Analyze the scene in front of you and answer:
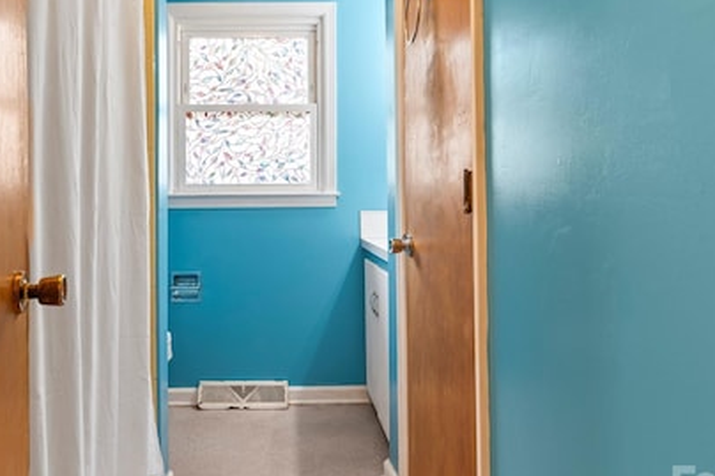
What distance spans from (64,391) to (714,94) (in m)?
1.13

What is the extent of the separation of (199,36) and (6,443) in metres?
2.65

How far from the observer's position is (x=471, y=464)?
135cm

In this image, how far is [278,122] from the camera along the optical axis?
3187mm

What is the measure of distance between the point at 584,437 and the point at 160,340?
148cm

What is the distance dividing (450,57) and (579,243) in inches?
25.5

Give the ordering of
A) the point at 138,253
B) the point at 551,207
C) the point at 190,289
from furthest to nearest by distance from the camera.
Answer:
the point at 190,289, the point at 138,253, the point at 551,207

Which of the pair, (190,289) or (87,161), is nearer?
(87,161)

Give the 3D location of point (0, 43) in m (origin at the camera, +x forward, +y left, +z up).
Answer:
(0.80, 0.49, 0.27)

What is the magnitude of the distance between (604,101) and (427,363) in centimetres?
105

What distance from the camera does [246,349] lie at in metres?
3.16

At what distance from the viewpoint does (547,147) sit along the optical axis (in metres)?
0.99

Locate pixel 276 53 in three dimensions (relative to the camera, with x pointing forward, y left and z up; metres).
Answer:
(3.17, 0.43, 0.97)

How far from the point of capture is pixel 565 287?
971 millimetres

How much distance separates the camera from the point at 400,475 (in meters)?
2.12

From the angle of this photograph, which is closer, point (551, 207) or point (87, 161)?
point (551, 207)

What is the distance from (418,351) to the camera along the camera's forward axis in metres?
1.86

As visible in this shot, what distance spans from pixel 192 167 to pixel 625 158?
2.64 meters

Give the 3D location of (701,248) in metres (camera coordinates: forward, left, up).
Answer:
(0.69, -0.35, -0.01)

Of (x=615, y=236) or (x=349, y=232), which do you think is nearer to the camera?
(x=615, y=236)

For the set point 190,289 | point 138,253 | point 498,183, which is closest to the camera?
point 498,183

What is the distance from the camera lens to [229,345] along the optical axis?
3150mm

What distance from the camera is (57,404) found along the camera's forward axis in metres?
1.14
